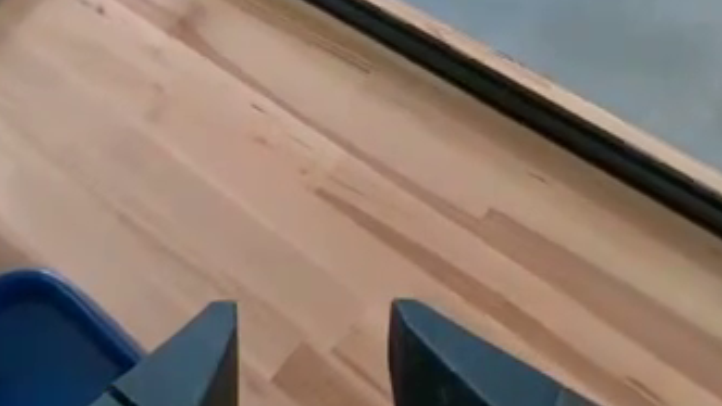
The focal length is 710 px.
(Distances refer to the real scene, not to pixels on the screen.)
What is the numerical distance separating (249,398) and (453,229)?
0.20 metres

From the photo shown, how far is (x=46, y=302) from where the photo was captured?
0.54m

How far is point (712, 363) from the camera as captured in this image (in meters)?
0.50

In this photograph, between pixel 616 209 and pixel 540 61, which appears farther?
pixel 540 61

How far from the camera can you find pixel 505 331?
51.7 cm

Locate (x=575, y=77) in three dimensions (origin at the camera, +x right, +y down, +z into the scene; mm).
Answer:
(436, -263, 1551)

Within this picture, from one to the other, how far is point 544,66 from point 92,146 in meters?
1.18

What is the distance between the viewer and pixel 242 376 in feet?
1.69

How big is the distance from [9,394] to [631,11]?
1.48m

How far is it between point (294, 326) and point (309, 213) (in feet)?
0.30

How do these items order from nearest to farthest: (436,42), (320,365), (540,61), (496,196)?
(320,365), (496,196), (436,42), (540,61)

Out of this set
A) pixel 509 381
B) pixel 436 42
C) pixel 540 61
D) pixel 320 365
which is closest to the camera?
pixel 509 381

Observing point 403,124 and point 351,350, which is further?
point 403,124

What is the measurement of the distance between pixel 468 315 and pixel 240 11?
338 mm

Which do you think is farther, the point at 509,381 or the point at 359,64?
the point at 359,64

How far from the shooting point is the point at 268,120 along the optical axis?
1.951 feet

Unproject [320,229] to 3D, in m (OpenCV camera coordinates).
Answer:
(-0.033, 0.020, 0.554)

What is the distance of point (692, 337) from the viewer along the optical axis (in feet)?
1.67

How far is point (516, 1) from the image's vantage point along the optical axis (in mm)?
1637

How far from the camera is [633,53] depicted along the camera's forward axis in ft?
5.13

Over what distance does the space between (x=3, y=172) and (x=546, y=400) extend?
62.1 cm

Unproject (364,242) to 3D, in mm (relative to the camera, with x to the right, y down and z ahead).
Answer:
(0, 30, 548)

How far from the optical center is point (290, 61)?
0.61 m
